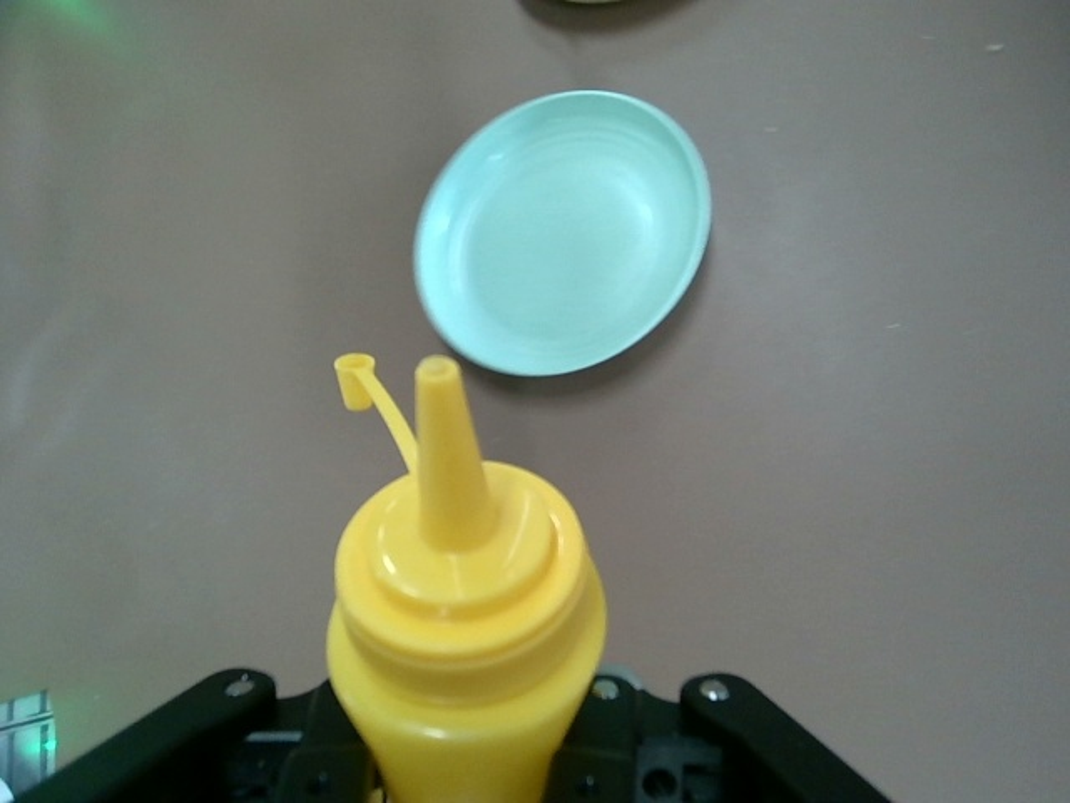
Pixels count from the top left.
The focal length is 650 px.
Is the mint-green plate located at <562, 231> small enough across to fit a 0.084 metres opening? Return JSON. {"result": false}
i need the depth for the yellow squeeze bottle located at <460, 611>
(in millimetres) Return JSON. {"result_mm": 90}
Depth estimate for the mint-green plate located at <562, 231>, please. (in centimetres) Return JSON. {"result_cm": 43.7}
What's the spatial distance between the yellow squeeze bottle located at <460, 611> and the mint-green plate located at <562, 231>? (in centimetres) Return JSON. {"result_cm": 37.7}
